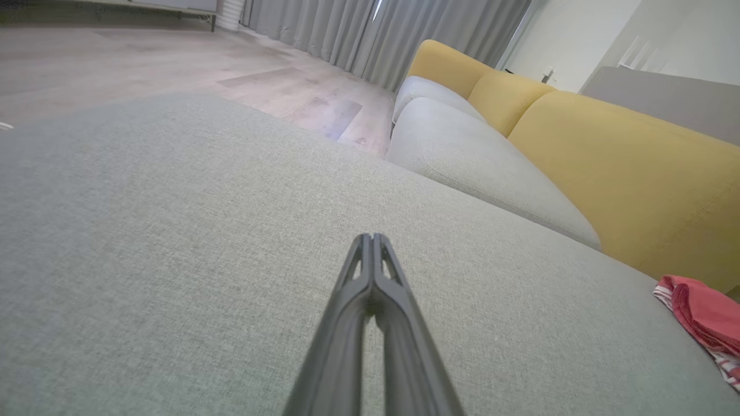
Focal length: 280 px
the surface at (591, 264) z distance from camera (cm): 41
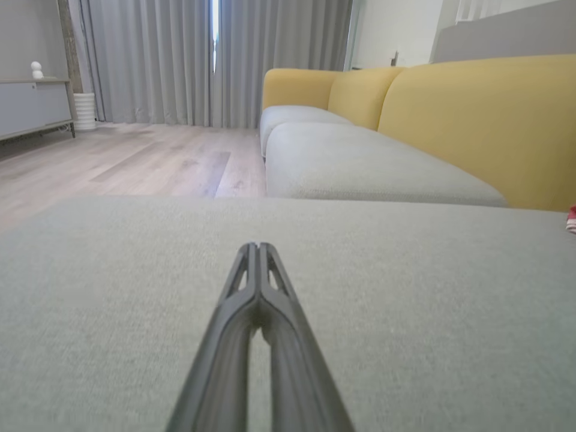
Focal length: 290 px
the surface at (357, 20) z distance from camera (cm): 306
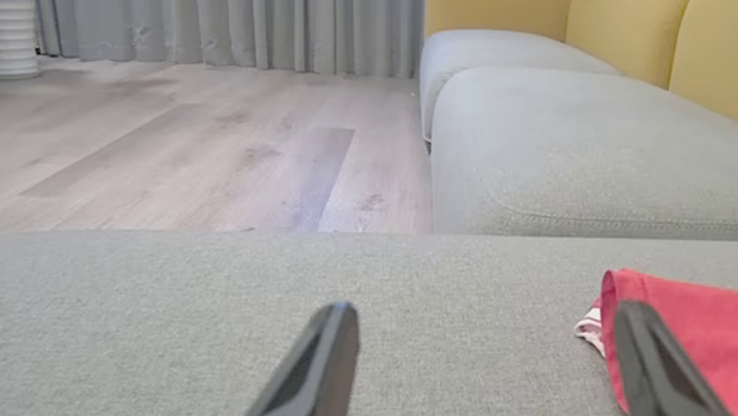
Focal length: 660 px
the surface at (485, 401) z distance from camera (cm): 28
